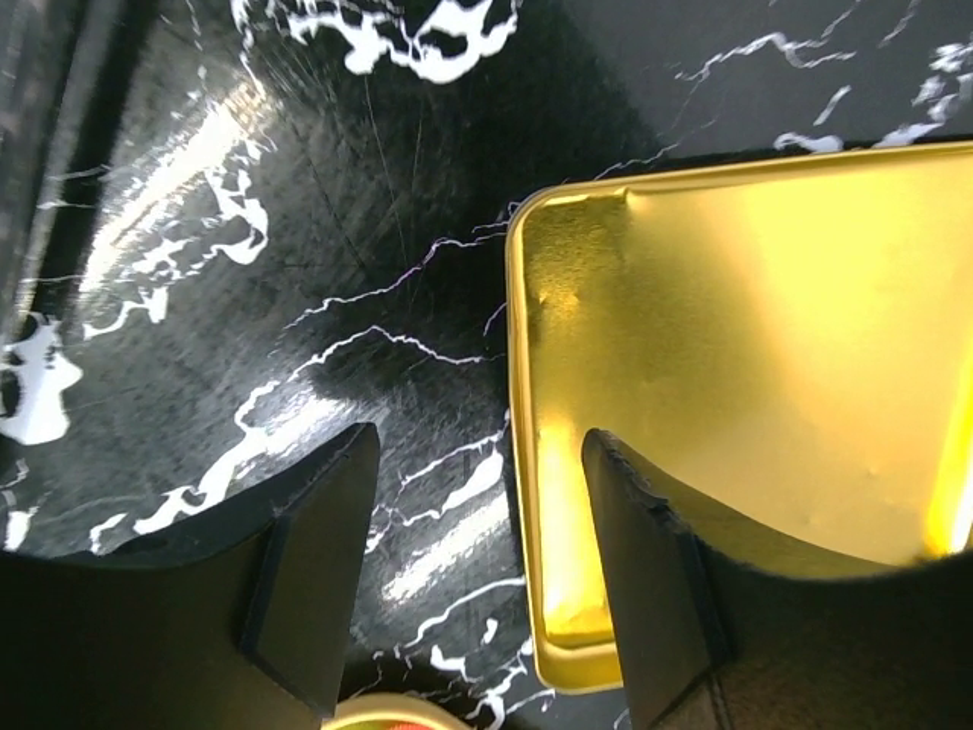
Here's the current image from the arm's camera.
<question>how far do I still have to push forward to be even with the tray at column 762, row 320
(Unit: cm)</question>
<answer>4.8</answer>
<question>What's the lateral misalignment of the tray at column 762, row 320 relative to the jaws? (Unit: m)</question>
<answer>0.086 right</answer>
